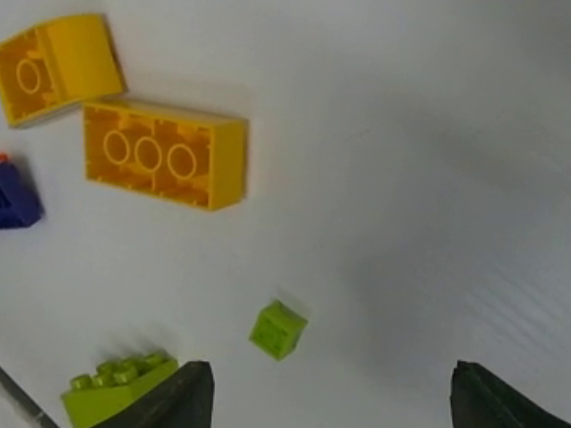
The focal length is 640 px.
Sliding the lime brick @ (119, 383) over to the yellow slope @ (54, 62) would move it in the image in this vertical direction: up.
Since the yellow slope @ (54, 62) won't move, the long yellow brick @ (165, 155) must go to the left in the image to meet it.
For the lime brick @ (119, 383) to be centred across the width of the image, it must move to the right.
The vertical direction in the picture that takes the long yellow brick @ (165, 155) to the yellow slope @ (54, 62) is up.
